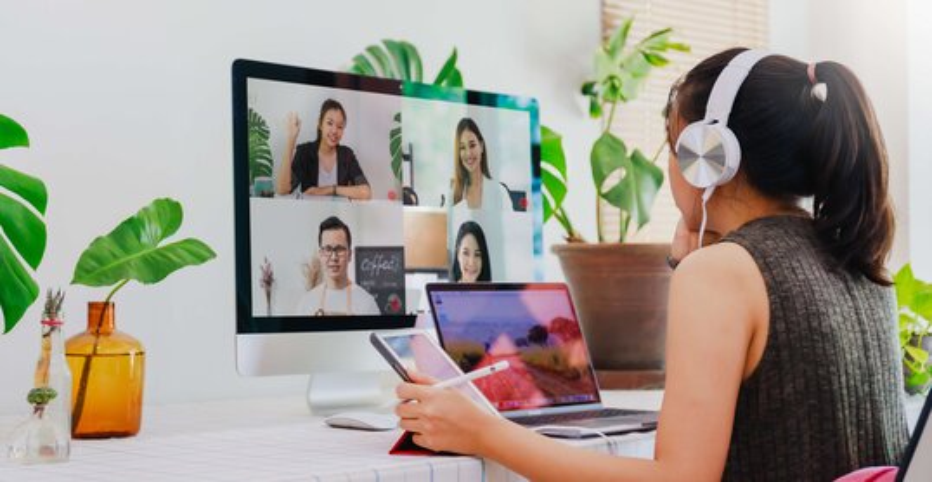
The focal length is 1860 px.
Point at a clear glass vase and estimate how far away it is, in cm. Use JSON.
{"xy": [49, 404], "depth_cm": 218.6}
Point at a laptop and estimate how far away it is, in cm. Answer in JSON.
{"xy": [529, 354], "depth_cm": 256.5}
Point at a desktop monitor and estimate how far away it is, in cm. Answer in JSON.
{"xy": [368, 214], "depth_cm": 272.5}
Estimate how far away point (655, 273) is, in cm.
321.1
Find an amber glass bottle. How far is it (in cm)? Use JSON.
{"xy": [104, 377], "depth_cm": 240.6}
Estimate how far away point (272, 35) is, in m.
3.142
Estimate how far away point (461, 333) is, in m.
2.500
